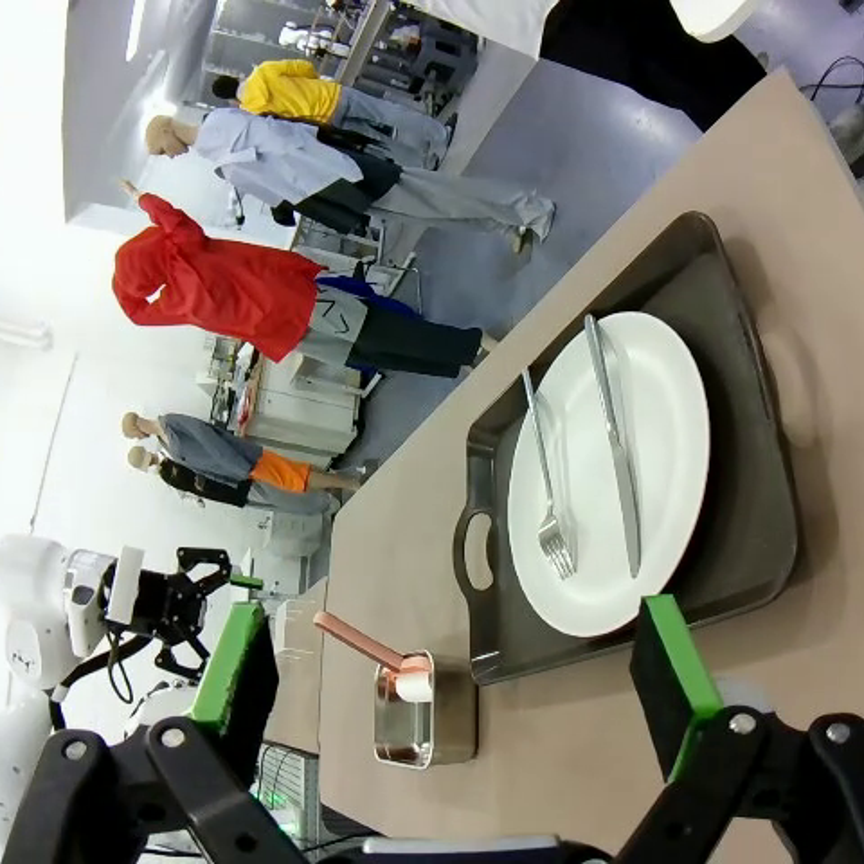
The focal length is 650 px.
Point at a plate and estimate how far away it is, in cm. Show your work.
Position in the image: (654, 377)
Endpoints: (573, 633), (644, 313)
Size in pixels = √((644 − 573)² + (633 − 313)²) = 328 px
Physical size ≈ 25.4 cm
Depth = focal length × physical size / size in pixels = 650 × 25.4 / 328 = 50.3 cm
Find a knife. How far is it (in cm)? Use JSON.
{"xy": [621, 468], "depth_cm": 48.3}
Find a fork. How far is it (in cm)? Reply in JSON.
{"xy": [555, 548], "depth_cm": 54.3}
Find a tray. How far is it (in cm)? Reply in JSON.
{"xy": [738, 562], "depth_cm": 37.8}
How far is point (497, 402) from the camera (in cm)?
68.2
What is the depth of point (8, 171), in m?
3.126
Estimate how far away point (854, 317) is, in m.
0.332
